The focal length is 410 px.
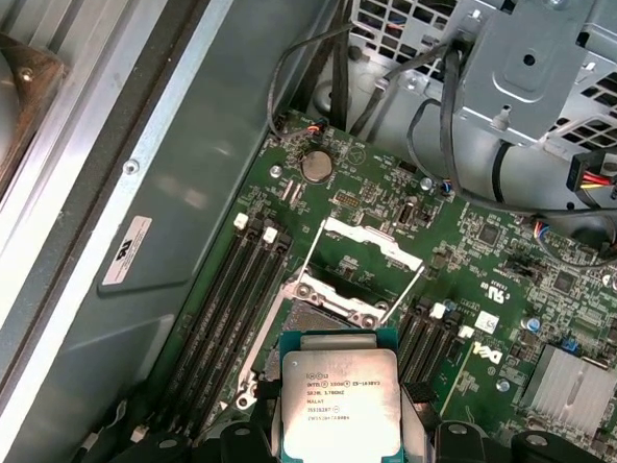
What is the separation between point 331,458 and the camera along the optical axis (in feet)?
0.467

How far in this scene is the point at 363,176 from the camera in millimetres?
277

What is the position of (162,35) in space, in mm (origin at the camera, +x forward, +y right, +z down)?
(131, -46, -62)

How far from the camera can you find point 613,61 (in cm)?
19.4

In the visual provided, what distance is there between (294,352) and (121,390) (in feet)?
0.520

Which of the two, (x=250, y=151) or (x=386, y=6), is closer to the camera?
(x=386, y=6)

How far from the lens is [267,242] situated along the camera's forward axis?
0.893ft

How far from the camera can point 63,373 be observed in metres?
0.171

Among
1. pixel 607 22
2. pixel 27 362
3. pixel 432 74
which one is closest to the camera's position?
pixel 27 362

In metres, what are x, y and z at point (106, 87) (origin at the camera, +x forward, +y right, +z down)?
(0.307, -0.149, -0.107)

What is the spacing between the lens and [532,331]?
262 mm

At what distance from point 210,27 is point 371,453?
0.153 m

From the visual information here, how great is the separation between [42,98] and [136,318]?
7.72 inches

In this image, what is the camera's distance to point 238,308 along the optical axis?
27.2 cm

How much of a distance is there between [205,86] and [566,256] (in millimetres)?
248

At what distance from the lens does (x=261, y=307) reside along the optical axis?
271 mm

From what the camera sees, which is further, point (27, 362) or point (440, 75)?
point (440, 75)

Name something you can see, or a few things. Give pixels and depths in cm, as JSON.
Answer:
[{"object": "cpu cover", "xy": [371, 237], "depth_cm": 27.4}]
